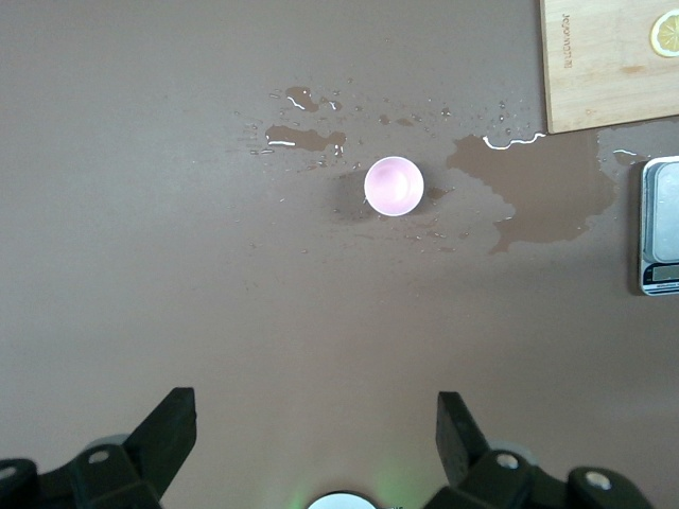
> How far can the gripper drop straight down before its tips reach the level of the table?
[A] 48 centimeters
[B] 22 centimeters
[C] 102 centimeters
A
